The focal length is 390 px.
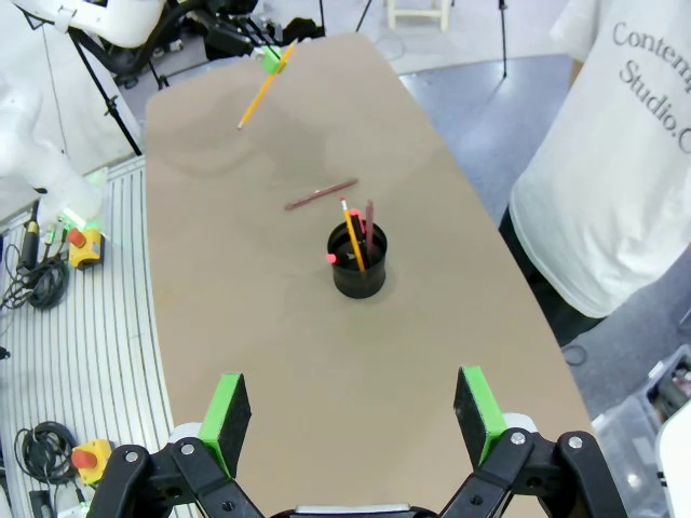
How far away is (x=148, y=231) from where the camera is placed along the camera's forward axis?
692 mm

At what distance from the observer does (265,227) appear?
67.4 cm

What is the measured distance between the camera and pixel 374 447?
0.507 metres

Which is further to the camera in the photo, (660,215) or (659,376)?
(659,376)

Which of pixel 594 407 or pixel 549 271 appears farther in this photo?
pixel 594 407

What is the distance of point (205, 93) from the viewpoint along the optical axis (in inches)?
33.71

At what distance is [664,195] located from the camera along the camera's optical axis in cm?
40.5

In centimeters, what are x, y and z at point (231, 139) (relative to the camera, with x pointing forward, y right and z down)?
(77.6, -24.0, -27.2)

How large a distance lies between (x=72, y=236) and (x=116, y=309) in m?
0.203

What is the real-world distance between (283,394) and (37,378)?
2.216 ft

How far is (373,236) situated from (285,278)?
163 mm

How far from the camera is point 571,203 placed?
57.2 centimetres

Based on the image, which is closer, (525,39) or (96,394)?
(96,394)

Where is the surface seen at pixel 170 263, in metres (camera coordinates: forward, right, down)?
(0.657, -0.314, -0.009)

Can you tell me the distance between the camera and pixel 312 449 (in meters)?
0.511

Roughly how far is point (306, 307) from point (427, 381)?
0.215 m

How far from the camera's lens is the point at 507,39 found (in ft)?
7.782

